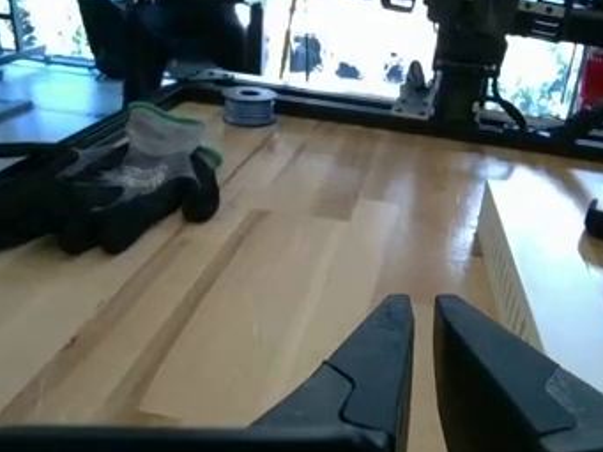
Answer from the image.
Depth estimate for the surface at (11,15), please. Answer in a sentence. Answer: The depth is 327.4 cm.
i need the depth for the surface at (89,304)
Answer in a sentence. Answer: I'd estimate 38.0 cm.
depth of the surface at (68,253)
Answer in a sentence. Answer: That's 43.0 cm.
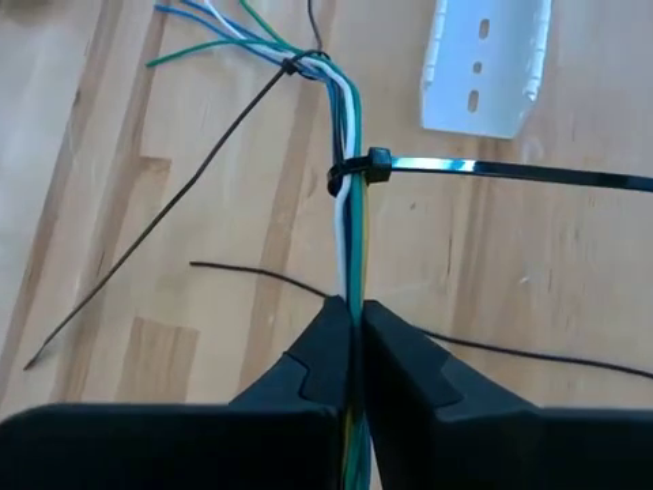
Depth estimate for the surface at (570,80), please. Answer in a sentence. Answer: The depth is 24.2 cm.
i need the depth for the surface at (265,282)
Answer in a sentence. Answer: I'd estimate 24.5 cm.
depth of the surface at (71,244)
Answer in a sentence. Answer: That's 27.1 cm.
